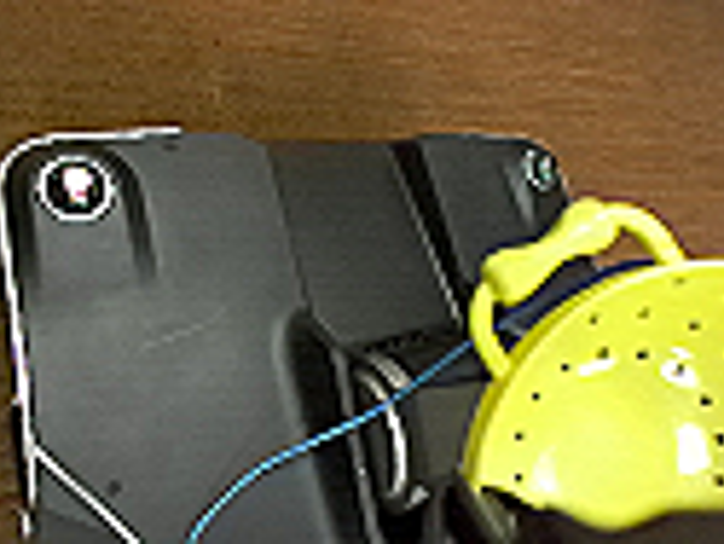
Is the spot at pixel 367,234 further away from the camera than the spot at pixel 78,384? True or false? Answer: True.
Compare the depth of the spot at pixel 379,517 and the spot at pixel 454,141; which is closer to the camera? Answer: spot at pixel 379,517
